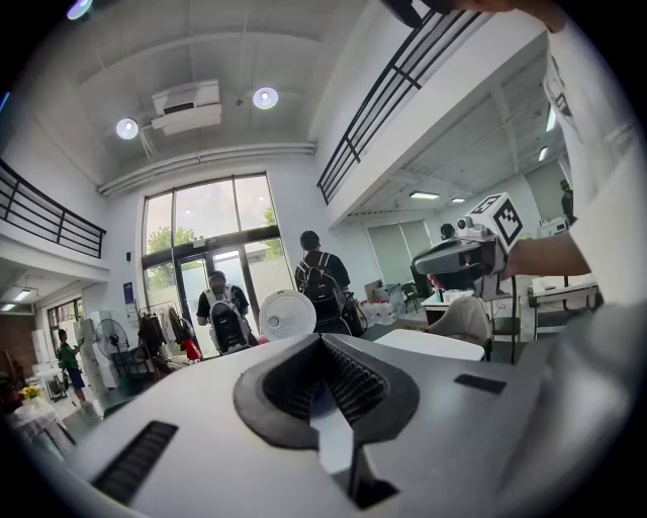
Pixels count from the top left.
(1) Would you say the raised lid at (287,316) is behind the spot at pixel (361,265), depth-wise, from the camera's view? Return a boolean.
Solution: False
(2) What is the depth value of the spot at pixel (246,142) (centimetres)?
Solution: 325.6
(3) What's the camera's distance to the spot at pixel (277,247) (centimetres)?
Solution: 361.0
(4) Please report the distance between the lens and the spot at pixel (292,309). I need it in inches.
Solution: 27.9
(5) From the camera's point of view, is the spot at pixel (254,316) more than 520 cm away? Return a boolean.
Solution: False
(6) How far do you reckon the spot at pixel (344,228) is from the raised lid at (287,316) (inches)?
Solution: 140.4
